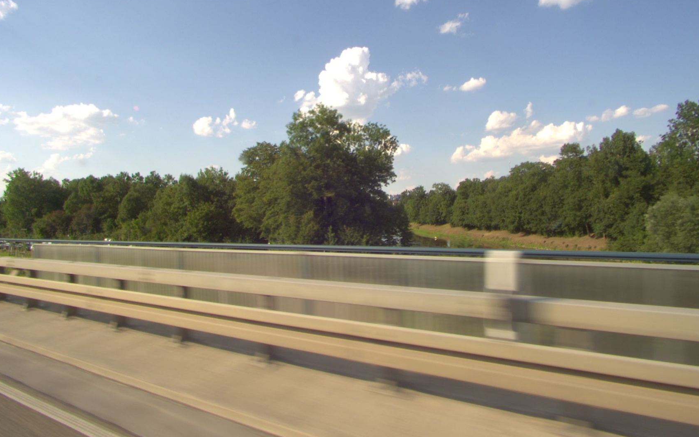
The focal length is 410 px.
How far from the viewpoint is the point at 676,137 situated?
80482 mm

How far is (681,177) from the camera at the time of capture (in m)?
76.4

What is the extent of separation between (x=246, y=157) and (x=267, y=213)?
521 inches

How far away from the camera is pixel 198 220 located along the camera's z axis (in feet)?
220

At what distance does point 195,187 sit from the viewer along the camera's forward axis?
7314cm

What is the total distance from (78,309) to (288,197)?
40.3 meters

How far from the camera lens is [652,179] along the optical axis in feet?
259

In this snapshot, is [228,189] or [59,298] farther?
[228,189]

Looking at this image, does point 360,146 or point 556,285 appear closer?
point 556,285

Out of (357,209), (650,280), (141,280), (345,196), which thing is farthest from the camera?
(357,209)

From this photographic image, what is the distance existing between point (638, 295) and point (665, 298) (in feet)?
0.58

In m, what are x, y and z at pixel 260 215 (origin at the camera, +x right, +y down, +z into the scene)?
(-12.22, -0.35, 54.56)

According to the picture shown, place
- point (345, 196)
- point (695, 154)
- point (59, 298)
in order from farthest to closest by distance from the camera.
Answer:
point (695, 154), point (345, 196), point (59, 298)

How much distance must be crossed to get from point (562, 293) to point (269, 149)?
57754mm

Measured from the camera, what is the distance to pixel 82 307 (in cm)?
521

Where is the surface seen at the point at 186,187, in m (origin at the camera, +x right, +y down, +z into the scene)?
(-28.53, -5.29, 69.94)

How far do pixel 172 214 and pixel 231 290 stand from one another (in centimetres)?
7964

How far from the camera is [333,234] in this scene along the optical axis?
4311 centimetres

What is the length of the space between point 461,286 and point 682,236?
7944 cm

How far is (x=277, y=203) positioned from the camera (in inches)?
1823

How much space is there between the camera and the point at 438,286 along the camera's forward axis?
4002 millimetres

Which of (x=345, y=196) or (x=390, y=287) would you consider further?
(x=345, y=196)

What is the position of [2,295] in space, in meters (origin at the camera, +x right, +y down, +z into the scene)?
(-6.50, 1.39, 7.31)
